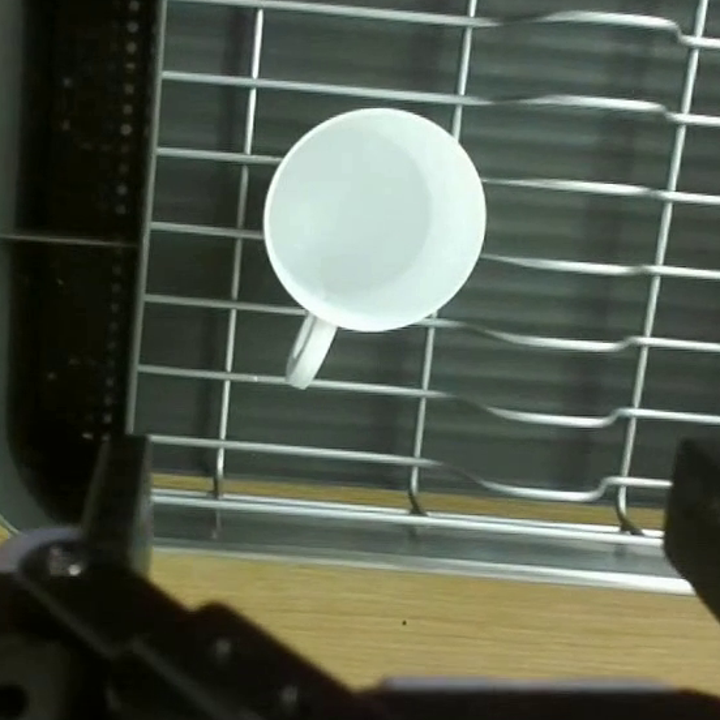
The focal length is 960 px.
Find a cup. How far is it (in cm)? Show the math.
Location: (375, 222)
Edges: (277, 276), (472, 163)
Apparent size = √((472 − 277)² + (276 − 163)²) = 225 px
Physical size ≈ 7.4 cm
Distance = focal length × physical size ÷ apparent size = 960 × 7.4 ÷ 225 = 31.6 cm
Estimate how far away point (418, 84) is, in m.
0.40
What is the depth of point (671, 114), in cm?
39.6
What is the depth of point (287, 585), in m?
0.49
